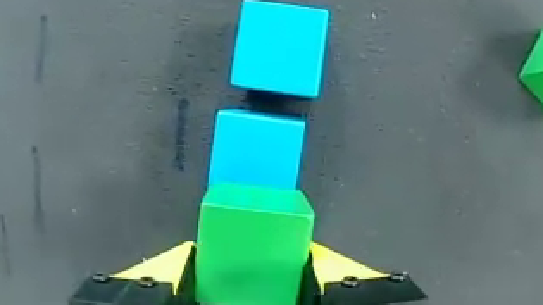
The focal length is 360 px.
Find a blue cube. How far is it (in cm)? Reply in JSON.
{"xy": [283, 37], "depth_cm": 11.9}
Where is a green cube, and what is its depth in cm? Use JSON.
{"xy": [255, 230], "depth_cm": 9.1}
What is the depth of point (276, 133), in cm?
12.0
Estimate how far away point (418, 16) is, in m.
0.139
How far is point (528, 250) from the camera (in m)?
0.128
